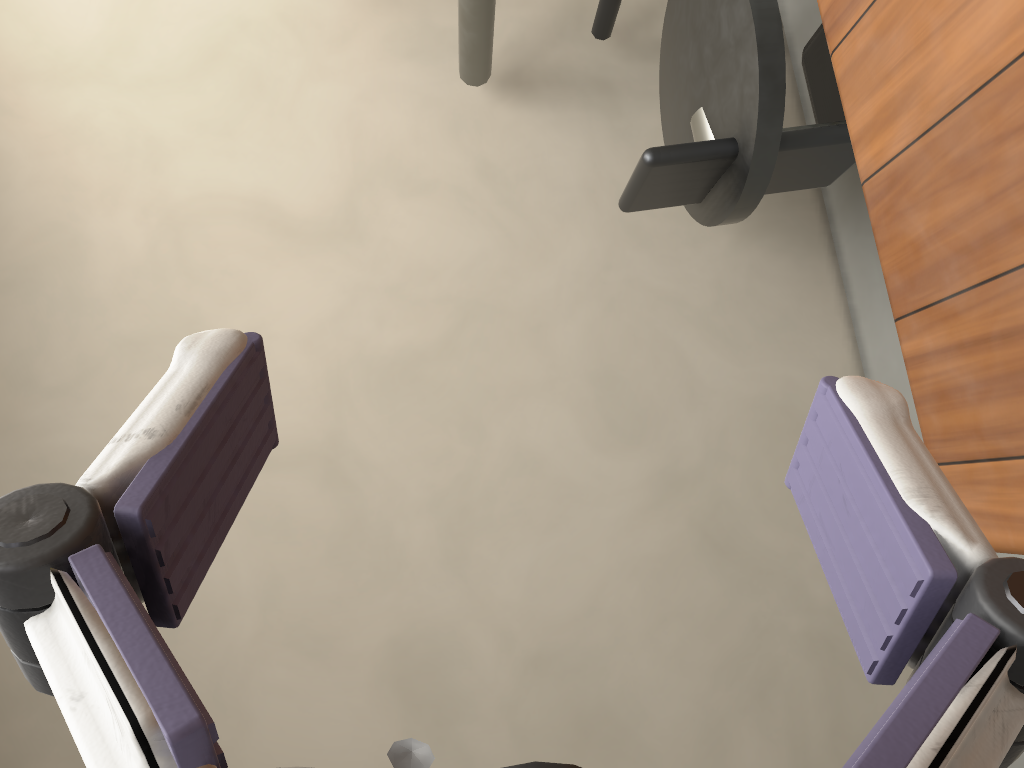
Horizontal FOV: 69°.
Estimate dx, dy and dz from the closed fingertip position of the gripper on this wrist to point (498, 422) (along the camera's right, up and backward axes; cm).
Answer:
(-4.0, -9.9, -186.6)

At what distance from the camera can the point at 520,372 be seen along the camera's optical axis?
2.03 m

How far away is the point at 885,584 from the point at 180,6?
2.52 metres

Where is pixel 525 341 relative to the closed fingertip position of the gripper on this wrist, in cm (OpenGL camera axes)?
(3.2, 12.0, -190.6)

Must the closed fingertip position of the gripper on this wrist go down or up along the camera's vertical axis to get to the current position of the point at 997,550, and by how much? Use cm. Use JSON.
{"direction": "down", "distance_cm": 11.7}

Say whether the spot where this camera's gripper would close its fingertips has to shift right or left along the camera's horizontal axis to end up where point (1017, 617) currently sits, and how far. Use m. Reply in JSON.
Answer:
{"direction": "right", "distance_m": 0.054}

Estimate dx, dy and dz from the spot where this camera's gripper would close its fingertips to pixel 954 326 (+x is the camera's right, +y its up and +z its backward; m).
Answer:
(0.319, 0.046, -0.410)

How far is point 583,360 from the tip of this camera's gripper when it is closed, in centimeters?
191.8

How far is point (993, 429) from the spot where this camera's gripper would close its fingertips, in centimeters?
51.0

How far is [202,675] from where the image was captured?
1856mm

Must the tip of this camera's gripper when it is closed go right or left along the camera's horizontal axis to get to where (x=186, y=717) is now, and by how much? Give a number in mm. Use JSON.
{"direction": "left", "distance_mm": 36}

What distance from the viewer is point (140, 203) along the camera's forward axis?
2.04 meters

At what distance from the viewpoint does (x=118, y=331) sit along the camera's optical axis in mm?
1977

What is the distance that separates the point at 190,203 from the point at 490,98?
88.5cm

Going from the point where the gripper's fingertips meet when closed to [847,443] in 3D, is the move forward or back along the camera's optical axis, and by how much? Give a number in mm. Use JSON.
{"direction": "back", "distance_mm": 20}

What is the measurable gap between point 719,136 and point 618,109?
2.437ft

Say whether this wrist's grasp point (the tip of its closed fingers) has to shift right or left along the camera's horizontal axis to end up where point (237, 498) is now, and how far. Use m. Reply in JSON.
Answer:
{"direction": "left", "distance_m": 0.050}

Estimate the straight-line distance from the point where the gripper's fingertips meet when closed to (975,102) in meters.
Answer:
0.51

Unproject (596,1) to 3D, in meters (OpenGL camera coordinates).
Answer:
(0.250, 1.133, -2.219)

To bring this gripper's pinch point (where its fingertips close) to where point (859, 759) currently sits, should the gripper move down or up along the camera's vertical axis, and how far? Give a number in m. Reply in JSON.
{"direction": "down", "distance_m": 0.032}
